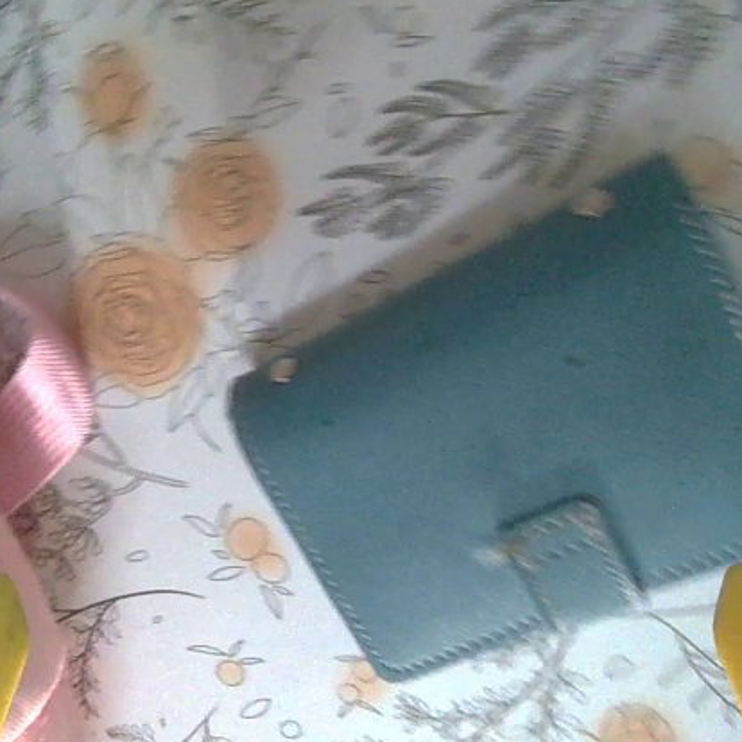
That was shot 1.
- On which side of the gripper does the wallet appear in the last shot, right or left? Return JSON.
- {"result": "right"}
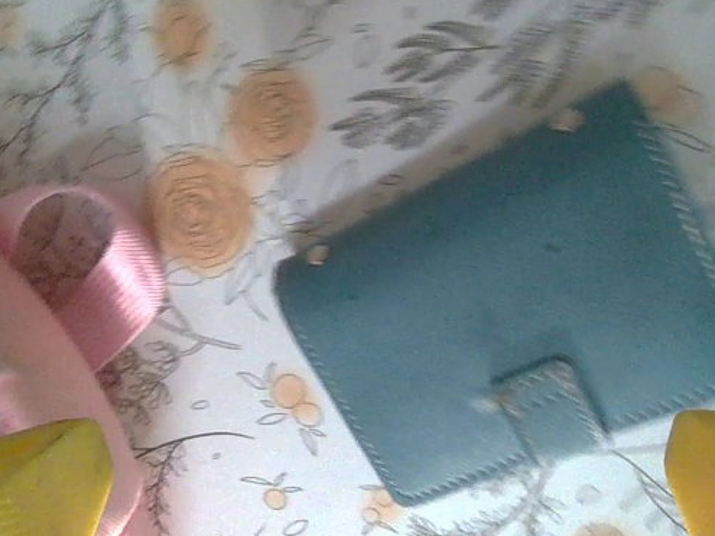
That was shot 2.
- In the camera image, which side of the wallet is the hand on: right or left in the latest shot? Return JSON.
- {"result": "left"}
